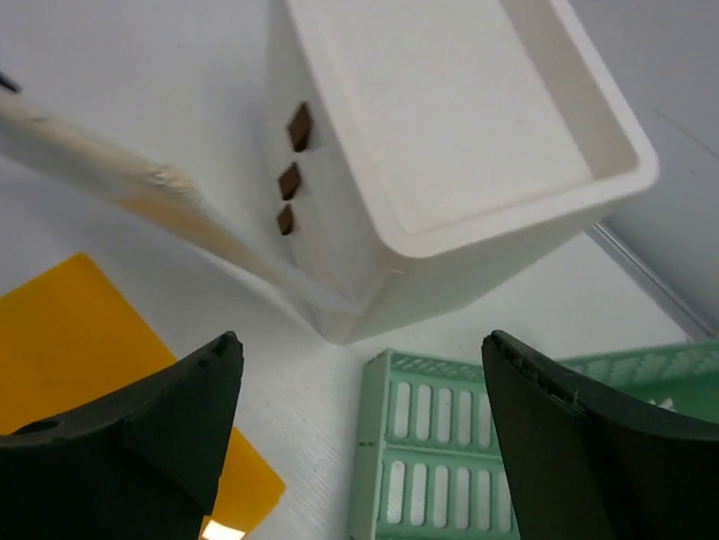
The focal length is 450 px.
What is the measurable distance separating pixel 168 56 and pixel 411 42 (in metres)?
0.375

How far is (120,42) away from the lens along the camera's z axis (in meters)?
0.553

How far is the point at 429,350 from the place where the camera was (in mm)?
500

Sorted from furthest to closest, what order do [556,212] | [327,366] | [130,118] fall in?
[130,118], [327,366], [556,212]

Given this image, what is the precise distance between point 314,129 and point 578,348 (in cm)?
42.3

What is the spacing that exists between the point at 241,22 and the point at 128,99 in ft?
0.621

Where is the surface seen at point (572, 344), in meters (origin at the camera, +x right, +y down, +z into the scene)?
(0.259, 0.091, 0.544)

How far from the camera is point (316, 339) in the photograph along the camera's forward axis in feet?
1.566

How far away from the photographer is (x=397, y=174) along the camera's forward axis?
0.918ft

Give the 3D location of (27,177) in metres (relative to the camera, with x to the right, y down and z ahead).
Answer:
(-0.345, -0.095, 0.470)

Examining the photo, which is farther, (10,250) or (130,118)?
(130,118)

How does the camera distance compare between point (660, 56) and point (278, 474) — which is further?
point (660, 56)

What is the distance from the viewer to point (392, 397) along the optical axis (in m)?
0.470

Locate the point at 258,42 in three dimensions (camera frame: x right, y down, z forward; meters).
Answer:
(-0.134, -0.302, 0.600)

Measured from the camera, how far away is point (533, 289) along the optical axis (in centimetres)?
55.9

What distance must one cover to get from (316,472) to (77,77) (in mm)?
514

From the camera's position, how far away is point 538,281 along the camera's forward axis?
0.566 m

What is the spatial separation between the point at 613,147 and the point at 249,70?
1.478 feet

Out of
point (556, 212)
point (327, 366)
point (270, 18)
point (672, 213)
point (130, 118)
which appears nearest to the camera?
point (556, 212)

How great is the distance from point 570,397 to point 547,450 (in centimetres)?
1.5

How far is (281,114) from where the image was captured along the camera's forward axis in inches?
15.73

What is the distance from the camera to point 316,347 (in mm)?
474

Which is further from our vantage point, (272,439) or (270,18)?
(272,439)
